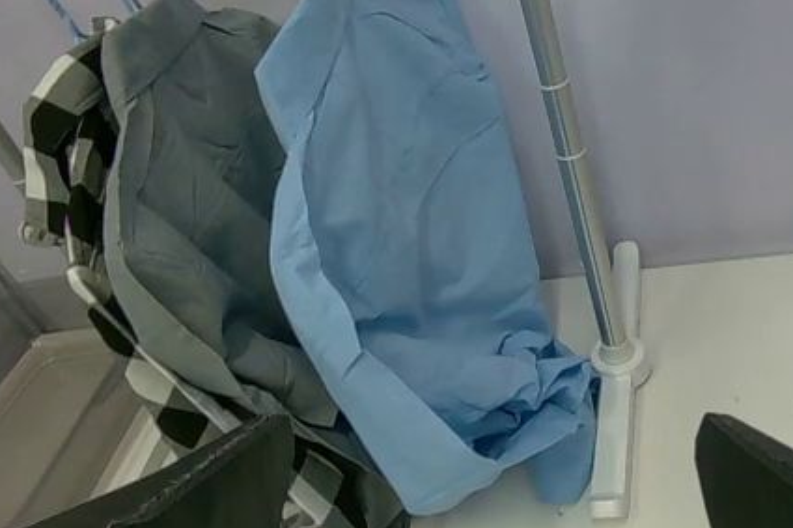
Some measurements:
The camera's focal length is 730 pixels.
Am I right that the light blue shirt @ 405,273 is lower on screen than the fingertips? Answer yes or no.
no
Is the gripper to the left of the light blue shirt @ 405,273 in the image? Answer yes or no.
no
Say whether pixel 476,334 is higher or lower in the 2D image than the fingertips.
higher
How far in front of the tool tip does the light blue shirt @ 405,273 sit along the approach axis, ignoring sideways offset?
32.2 cm
